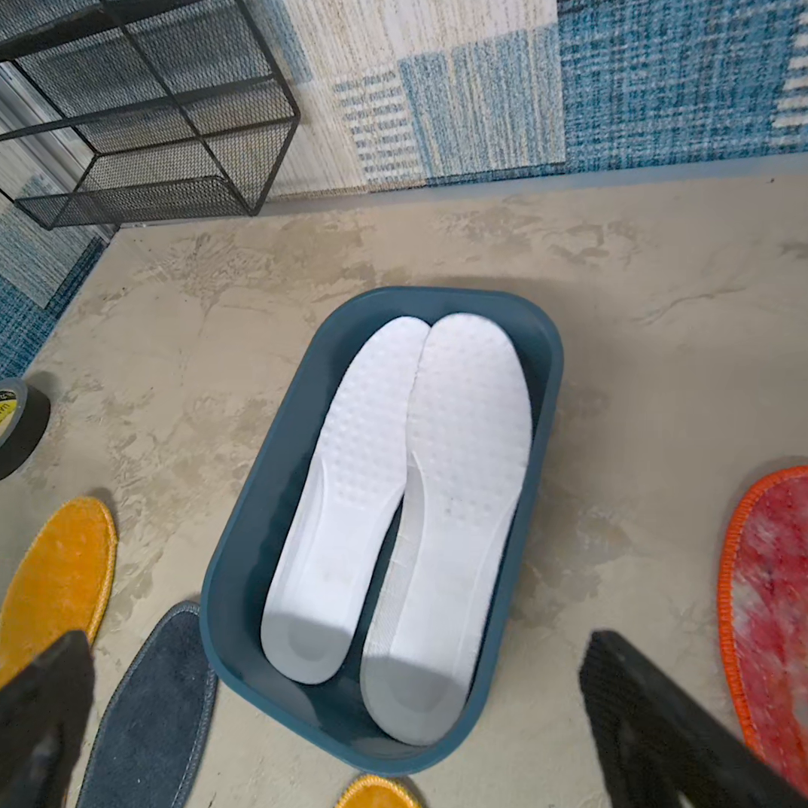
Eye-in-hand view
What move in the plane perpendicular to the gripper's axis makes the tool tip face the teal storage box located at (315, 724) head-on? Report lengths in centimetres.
Left: 1.3 cm; down: 15.9 cm
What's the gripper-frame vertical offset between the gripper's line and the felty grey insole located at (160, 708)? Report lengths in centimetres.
Down: 23.9 cm
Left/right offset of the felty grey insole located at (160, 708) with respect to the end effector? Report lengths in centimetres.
Left: 11.9 cm
